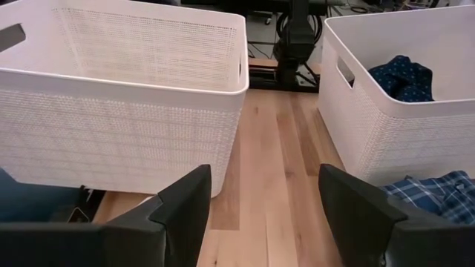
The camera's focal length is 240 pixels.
[INFO] the plaid shirt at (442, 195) offset above or below gripper aim (wrist camera): Down: 0.143 m.
[INFO] the plaid shirt L/R of the jaws: Right.
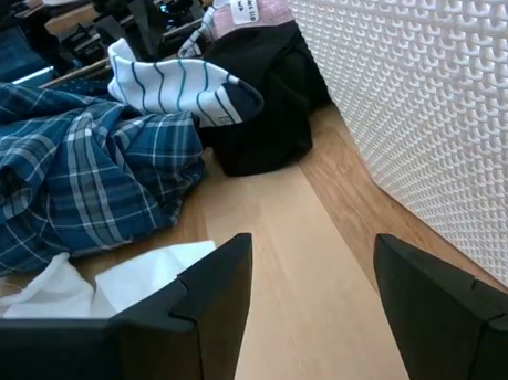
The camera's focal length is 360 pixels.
[INFO] the cloth at (177, 85) offset above or below gripper aim (wrist camera): Up: 0.034 m.
[INFO] the plaid shirt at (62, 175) L/R of the jaws: Left.
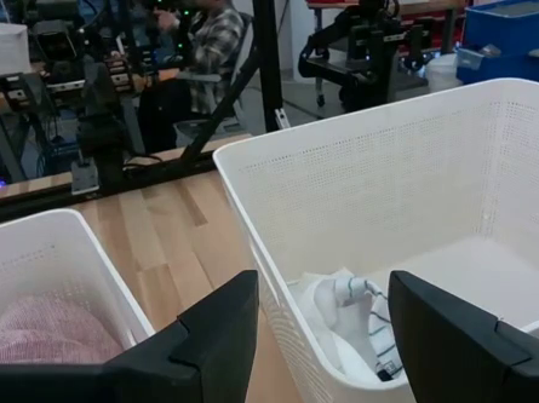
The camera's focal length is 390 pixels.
[INFO] the cloth at (49, 332) offset above or below gripper aim (wrist camera): Down: 0.095 m.
[INFO] the cloth at (49, 332) L/R of the jaws: Left.
